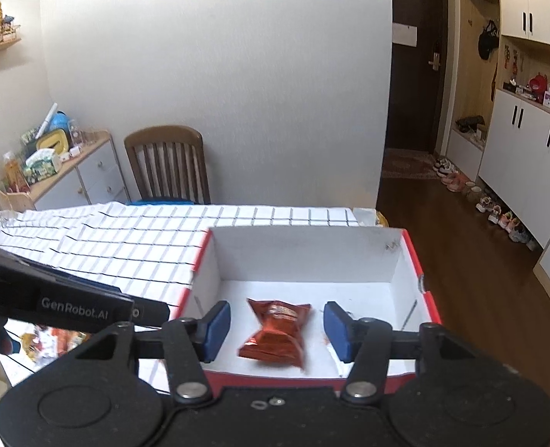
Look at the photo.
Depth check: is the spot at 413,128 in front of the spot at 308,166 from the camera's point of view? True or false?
false
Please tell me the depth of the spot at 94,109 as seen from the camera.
1.13 metres
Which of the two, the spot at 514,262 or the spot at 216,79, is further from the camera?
the spot at 514,262
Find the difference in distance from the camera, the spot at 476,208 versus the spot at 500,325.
0.85 metres
